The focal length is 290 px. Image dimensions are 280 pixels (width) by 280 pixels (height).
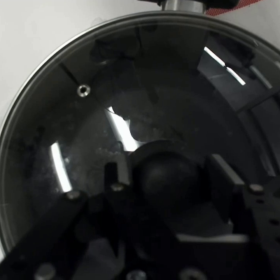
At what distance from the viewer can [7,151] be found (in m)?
0.21

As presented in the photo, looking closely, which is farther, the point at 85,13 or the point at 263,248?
the point at 85,13

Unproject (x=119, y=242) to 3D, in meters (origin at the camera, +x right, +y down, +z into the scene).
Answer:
(-0.008, 0.039, 0.108)

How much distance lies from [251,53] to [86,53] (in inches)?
4.75

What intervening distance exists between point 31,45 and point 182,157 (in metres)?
0.26

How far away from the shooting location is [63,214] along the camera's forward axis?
104 mm

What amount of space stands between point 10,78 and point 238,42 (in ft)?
0.82

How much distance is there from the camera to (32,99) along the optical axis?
0.709 ft

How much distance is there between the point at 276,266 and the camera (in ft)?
0.26

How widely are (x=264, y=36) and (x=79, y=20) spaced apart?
0.680ft

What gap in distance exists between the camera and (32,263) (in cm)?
8.1

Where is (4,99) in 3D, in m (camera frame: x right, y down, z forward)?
(-0.160, -0.048, 0.326)

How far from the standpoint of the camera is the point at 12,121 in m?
0.21

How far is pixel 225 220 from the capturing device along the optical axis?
14.6 centimetres

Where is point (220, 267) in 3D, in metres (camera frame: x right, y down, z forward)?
(0.024, 0.038, 0.088)

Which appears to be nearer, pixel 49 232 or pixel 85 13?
pixel 49 232

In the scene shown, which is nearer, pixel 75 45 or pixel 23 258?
pixel 23 258

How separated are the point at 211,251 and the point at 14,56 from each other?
0.32 meters

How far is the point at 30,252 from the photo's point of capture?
8.5 cm

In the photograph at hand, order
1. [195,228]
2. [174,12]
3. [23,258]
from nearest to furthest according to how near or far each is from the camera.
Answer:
[23,258] → [195,228] → [174,12]

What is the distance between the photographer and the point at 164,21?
8.27 inches

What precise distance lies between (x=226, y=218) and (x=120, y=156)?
0.06m

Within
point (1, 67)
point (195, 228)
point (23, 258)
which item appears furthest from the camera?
point (1, 67)
